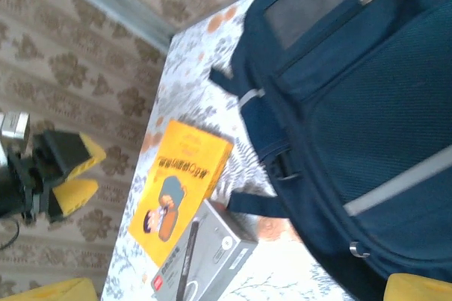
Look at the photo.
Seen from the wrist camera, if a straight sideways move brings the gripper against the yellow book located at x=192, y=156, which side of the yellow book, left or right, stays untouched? Left
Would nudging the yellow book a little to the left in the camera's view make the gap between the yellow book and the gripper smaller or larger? Larger
